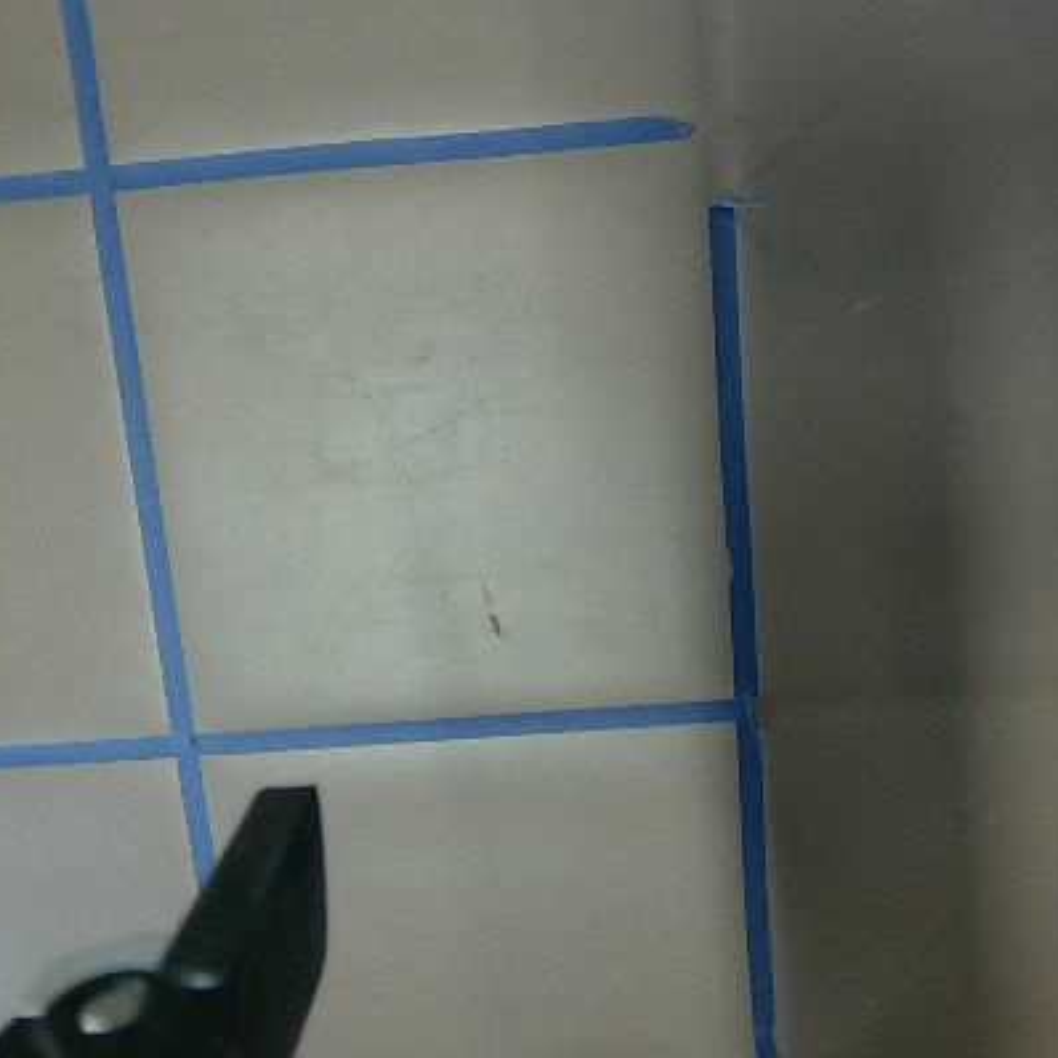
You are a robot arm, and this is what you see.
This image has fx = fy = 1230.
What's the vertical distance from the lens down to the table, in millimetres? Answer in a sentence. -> The camera is 485mm above the table.
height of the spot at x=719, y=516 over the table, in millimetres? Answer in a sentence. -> Measured up from the table, the spot at x=719, y=516 is at 0mm.
